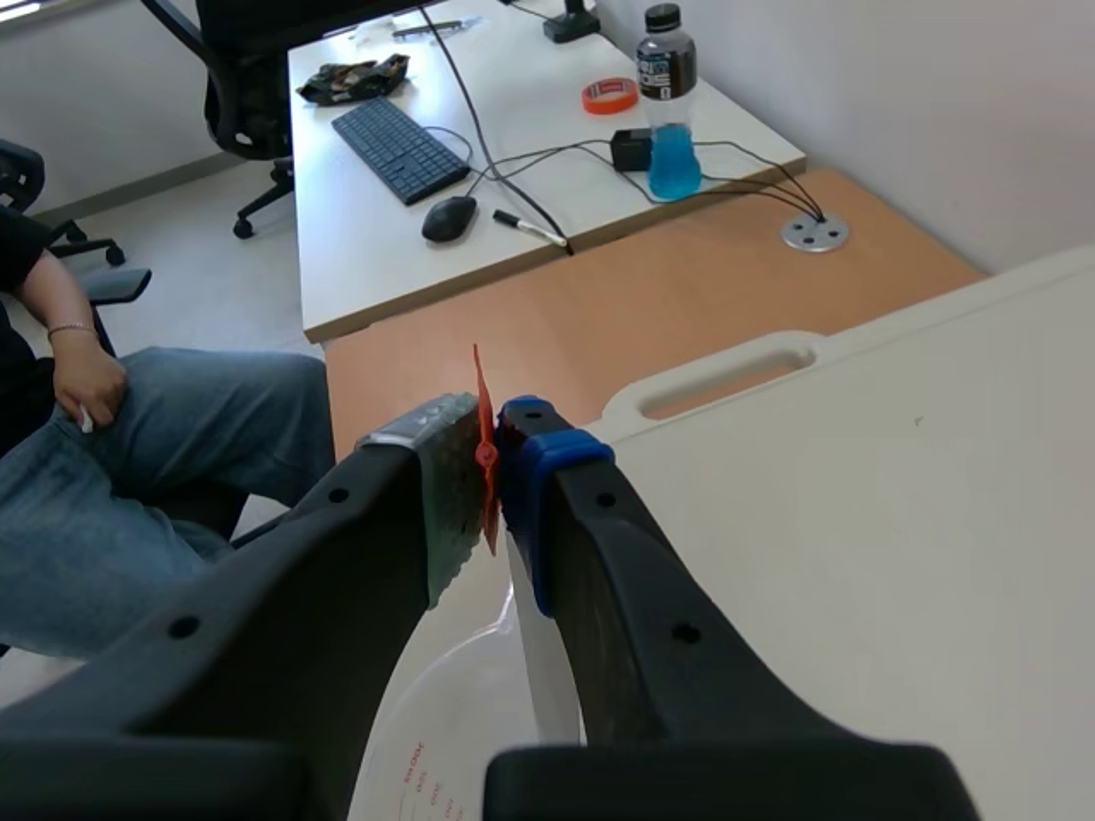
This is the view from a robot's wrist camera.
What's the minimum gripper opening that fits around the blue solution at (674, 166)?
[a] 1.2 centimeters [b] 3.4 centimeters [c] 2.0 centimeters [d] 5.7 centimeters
d

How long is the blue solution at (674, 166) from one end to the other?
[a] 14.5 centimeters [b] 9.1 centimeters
b

